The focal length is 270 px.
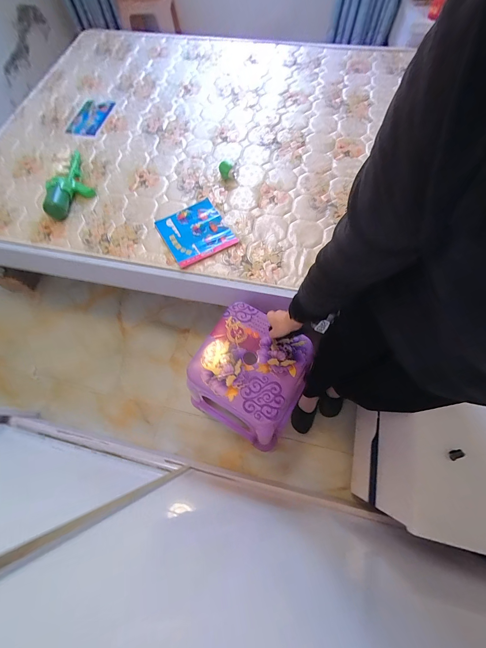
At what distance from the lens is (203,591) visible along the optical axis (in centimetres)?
62.0

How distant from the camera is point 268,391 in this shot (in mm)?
682

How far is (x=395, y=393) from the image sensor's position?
63.4cm

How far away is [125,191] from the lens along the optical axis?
101.7cm

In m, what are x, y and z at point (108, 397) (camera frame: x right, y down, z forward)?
(-0.571, 0.312, 1.137)

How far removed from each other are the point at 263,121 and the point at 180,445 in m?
1.408

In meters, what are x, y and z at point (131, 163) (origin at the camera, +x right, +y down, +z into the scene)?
(-0.441, -0.634, 1.056)

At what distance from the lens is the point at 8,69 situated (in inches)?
58.75

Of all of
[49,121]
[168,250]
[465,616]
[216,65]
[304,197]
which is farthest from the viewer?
[216,65]

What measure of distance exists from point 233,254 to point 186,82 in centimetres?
104.1

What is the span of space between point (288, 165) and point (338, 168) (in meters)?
0.198

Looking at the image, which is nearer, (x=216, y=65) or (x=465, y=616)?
(x=465, y=616)

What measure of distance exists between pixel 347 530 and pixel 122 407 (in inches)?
35.31

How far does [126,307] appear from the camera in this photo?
1.235 meters

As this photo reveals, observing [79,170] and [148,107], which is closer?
[79,170]

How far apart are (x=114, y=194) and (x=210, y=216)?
38.7 cm

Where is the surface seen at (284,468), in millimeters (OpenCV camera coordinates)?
(154, 539, 998)

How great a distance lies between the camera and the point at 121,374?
1160 mm

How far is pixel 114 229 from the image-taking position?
951 millimetres

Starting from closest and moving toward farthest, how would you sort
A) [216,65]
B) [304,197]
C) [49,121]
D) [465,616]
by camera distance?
[465,616]
[304,197]
[49,121]
[216,65]

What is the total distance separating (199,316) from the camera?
1194 mm

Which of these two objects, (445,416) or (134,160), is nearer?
(445,416)

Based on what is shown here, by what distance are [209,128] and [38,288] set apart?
103.8 centimetres
